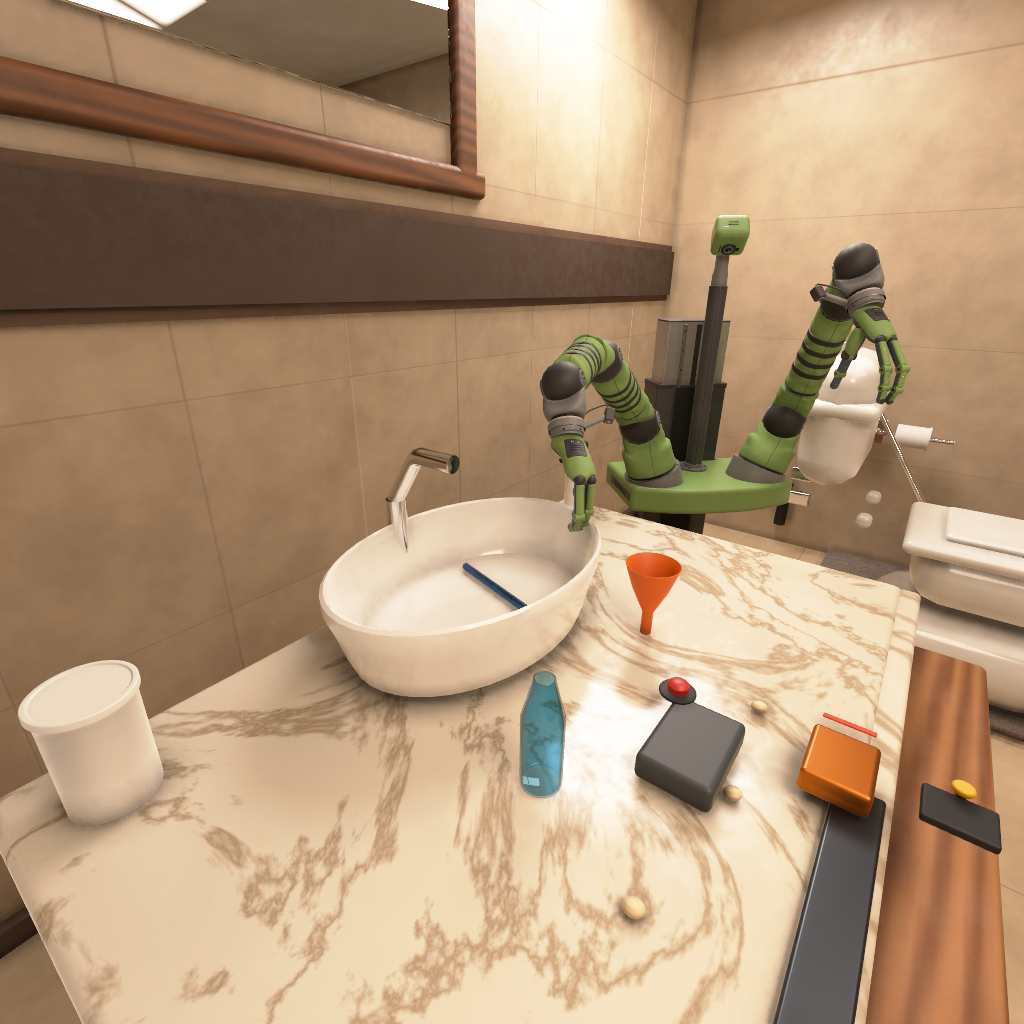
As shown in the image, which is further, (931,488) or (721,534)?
(721,534)

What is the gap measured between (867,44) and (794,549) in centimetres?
230.2

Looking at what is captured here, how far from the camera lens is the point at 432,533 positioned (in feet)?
3.38

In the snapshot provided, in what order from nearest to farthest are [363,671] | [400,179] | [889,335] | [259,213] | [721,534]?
[363,671] → [889,335] → [259,213] → [400,179] → [721,534]

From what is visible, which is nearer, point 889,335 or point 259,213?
point 889,335

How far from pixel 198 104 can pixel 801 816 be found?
1570mm

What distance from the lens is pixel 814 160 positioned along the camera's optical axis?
8.321 feet

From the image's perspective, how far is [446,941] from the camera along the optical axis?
478 millimetres

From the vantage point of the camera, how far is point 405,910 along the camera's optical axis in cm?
50.1

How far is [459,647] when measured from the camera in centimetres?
68.6

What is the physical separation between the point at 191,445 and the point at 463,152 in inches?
46.34

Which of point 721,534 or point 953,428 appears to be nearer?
point 953,428

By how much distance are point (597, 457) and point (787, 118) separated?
1784 millimetres

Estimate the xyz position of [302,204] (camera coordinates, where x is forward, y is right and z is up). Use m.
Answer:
(1.316, -0.502, 0.737)

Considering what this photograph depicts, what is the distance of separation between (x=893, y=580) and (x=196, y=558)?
243.1 cm

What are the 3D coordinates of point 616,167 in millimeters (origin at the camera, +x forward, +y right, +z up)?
(2407, 458, 1510)

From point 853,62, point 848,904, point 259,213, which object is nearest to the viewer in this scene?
point 848,904

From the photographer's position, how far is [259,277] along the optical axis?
127.6 centimetres

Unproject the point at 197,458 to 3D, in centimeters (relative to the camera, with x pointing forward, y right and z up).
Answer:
(128.6, -73.7, 12.5)

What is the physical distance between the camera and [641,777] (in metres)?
0.63

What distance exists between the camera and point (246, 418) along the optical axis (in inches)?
53.42

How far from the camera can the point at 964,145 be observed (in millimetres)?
2230

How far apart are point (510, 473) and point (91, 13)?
169.7cm
